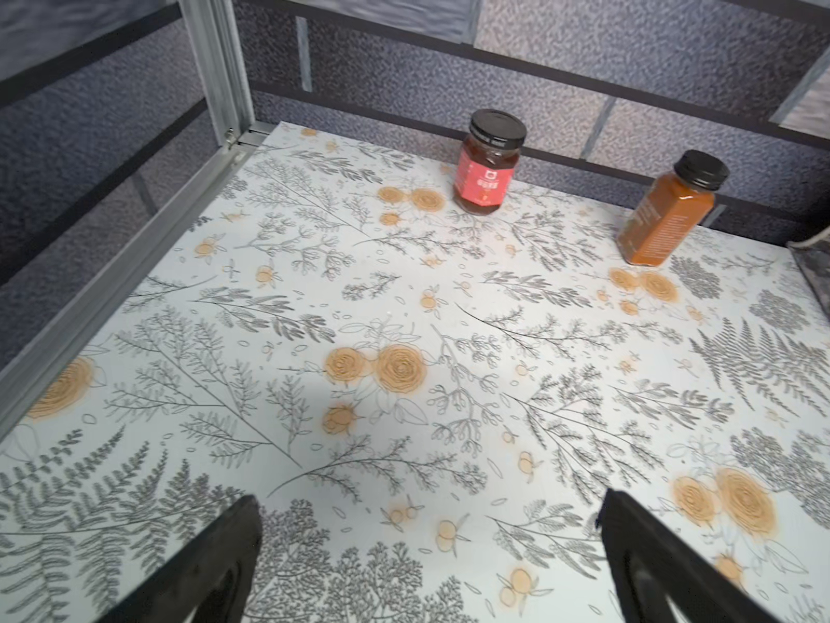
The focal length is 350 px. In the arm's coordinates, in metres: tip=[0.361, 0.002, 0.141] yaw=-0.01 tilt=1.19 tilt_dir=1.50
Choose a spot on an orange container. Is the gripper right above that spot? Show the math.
Orange container: at (677, 202)
Spot straight below the gripper: (390, 570)
Gap right in the picture ~ 0.242 m
Gap up in the picture ~ 0.260 m
Picture right, in the arm's axes = (cos(yaw), sin(yaw)) = (cos(-0.01), sin(-0.01)) = (1.000, -0.010)
Picture up, in the arm's axes = (-sin(yaw), cos(yaw)) = (0.010, 1.000)
Move = gap right * picture right + gap up * picture up = 0.242 * (1.000, -0.010) + 0.260 * (0.010, 1.000) = (0.245, 0.258) m
Goal = tip + move = (0.361, 0.002) + (0.245, 0.258) = (0.606, 0.260) m
Distance to move = sqrt(0.245**2 + 0.258**2) = 0.356 m
Lined up (within 0.02 m)? 0.356 >= 0.02, so no
